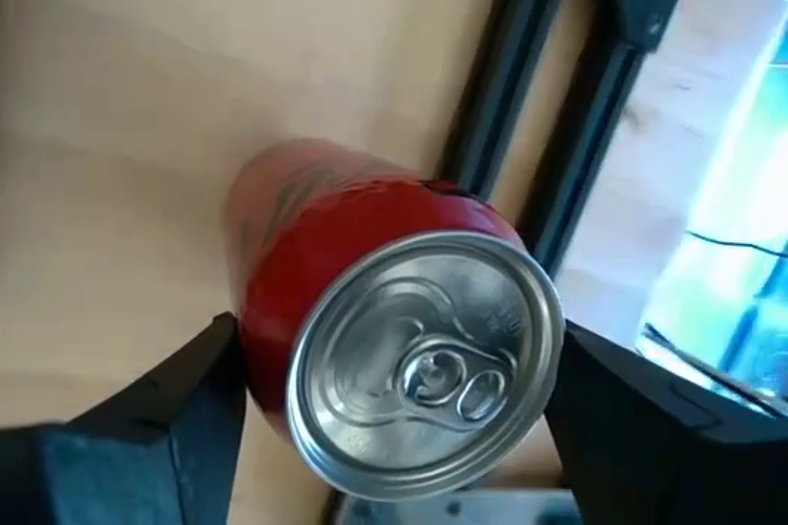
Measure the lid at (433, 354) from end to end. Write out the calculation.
Actual size ~ 5.5 cm
Edge pixels: (317, 472), (529, 259)
Size in the image = sqrt((529 - 317)**2 + (472 - 259)**2) = 301 px
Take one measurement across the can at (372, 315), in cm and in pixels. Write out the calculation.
Actual size ~ 5.8 cm
Edge pixels: (240, 338), (550, 285)
Size in the image = sqrt((550 - 240)**2 + (338 - 285)**2) = 314 px
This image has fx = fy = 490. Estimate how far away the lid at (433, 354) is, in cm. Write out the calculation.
Depth = focal length * actual size / size in the image = 490 * 5.5 / 301 = 9.0 cm
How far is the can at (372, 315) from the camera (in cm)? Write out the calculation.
Depth = focal length * actual size / size in the image = 490 * 5.8 / 314 = 9.1 cm
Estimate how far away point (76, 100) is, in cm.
17.2
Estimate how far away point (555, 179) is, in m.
0.229
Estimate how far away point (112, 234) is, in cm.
19.0
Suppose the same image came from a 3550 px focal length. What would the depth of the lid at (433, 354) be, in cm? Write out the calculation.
Depth = focal length * actual size / size in the image = 3550 * 5.5 / 301 = 64.9 cm
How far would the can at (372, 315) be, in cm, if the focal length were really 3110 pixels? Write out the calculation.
Depth = focal length * actual size / size in the image = 3110 * 5.8 / 314 = 57.4 cm
